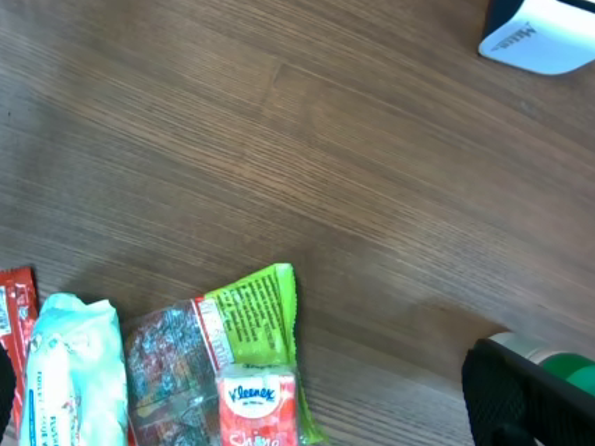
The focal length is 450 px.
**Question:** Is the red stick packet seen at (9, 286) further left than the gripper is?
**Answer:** yes

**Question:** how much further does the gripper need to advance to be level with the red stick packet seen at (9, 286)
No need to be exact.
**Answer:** about 18 cm

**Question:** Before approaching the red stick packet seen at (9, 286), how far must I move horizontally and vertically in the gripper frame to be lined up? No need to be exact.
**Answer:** 16 cm to the left and 11 cm down

